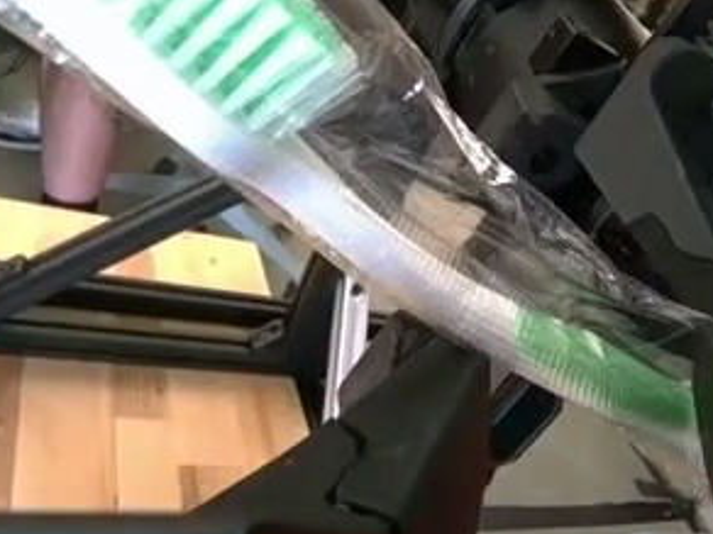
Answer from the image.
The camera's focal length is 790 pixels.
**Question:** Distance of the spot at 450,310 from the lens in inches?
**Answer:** About 3.9 inches

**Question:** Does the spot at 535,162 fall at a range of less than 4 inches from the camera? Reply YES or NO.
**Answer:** NO

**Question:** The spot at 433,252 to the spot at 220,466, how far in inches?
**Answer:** About 19.0 inches

